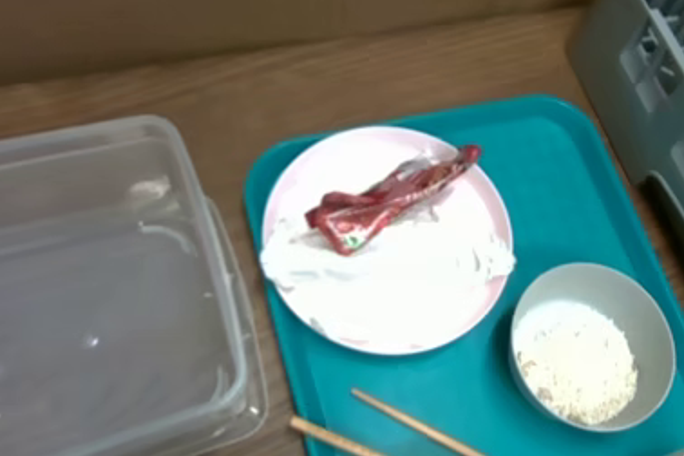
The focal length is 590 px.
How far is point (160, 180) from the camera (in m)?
0.405
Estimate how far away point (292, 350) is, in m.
0.408
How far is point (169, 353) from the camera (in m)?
0.402
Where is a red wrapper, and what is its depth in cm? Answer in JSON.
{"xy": [348, 218], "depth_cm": 41.0}
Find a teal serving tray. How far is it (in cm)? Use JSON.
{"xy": [545, 160], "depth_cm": 50.9}
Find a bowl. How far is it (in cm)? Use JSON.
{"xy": [590, 285], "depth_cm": 44.1}
